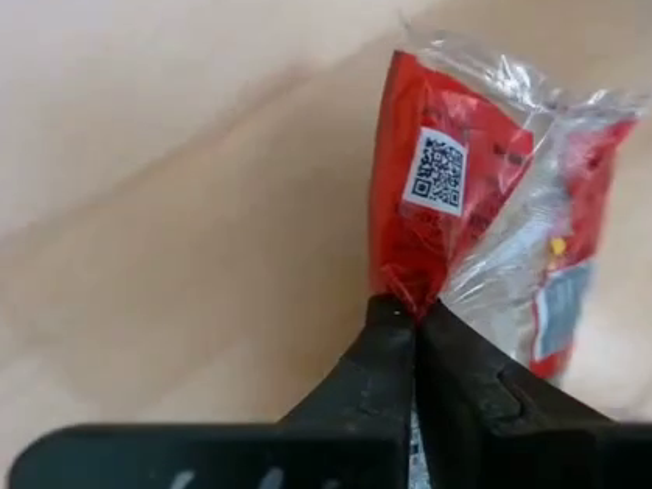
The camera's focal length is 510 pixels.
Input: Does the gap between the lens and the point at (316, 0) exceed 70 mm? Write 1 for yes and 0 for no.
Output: 1
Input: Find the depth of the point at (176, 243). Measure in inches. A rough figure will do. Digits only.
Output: 5
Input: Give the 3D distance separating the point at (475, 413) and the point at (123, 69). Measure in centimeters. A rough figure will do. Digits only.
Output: 10
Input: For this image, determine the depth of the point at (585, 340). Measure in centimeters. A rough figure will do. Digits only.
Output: 19
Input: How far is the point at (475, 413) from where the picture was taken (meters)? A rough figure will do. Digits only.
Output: 0.06
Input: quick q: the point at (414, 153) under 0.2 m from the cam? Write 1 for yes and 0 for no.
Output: 1
